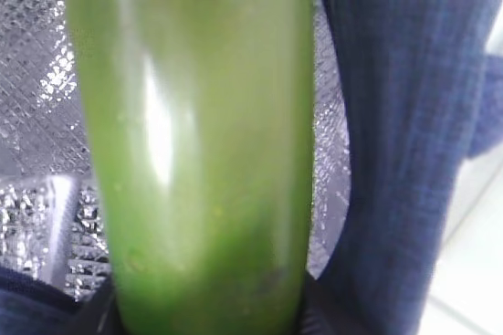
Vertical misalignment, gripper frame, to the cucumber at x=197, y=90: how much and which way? Up by 0.060 m.
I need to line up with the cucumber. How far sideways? Left by 0.002 m.
